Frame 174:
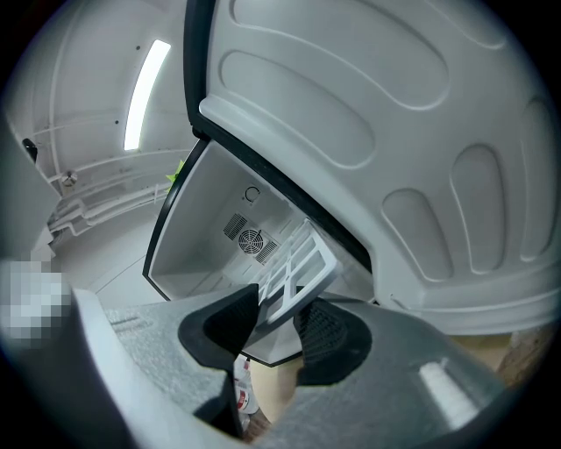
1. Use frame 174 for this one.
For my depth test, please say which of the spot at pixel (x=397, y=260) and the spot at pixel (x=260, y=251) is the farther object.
The spot at pixel (x=260, y=251)
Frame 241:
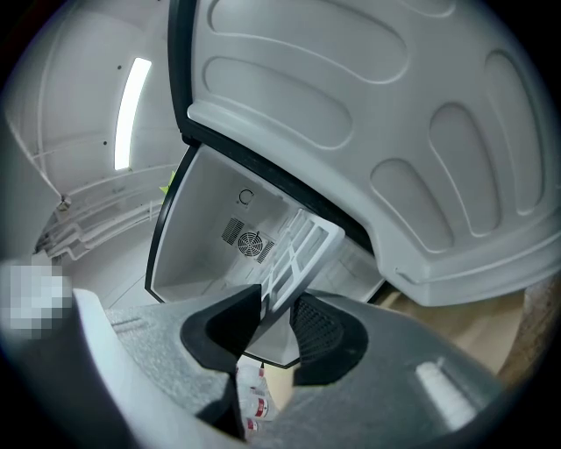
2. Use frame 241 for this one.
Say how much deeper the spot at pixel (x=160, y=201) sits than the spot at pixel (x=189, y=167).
About 165 cm
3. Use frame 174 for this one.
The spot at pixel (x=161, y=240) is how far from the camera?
About 22 cm
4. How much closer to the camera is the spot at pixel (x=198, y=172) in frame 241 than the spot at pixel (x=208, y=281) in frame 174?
18 cm
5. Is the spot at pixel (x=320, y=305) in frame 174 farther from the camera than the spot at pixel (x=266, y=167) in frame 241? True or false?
False
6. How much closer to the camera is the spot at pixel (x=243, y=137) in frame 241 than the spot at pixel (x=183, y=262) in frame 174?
25 cm
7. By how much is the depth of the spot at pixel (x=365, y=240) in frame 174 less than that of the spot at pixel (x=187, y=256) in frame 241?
24 cm
